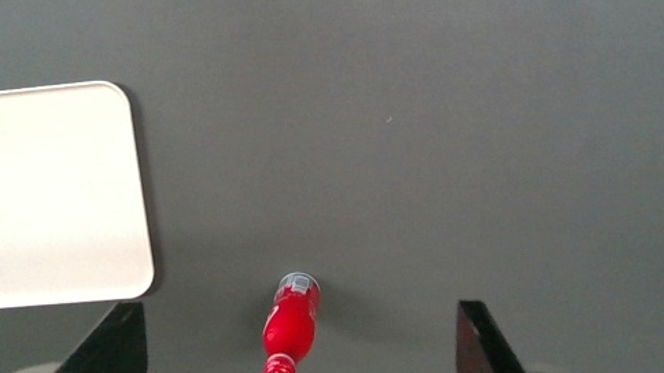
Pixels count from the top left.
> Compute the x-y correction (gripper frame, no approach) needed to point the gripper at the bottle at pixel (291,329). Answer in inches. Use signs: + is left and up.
+1.1, -7.5
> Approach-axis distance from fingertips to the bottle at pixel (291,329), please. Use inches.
13.6
